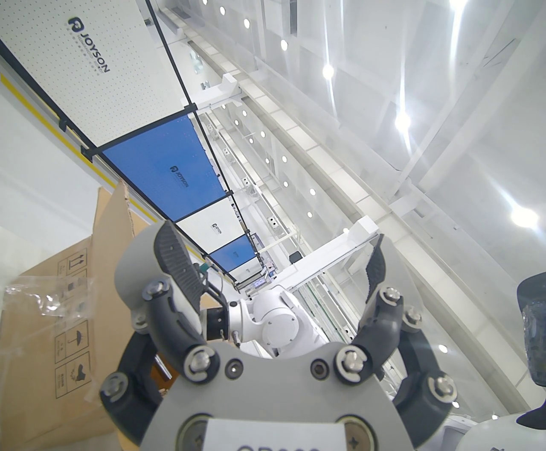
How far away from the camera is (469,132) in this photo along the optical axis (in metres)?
5.387

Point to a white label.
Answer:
(274, 436)

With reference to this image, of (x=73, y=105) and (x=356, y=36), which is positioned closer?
(x=73, y=105)

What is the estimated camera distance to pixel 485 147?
17.336 feet

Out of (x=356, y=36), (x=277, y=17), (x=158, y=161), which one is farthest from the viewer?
(x=277, y=17)

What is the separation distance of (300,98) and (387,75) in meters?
3.917

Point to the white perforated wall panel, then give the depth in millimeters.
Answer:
[84, 55], 1378 millimeters

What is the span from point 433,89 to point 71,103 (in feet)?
26.652

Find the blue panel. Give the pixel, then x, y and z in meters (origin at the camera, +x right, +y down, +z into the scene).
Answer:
(165, 165), at (-1.385, -0.726, 2.447)

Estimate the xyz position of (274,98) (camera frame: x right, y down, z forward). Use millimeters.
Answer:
(-237, -6650, 10534)

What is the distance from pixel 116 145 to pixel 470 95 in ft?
26.055

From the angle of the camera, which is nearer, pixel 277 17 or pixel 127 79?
pixel 127 79

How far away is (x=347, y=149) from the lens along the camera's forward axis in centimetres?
861.2

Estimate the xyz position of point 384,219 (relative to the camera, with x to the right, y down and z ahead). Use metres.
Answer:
(4.156, -0.231, 7.982)

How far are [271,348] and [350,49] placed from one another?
31.533ft

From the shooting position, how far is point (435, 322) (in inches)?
300.62

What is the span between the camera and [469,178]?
601.4 cm

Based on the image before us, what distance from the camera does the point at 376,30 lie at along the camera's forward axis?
19.700 ft

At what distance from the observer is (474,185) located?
6003mm

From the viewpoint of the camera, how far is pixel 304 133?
9539 millimetres
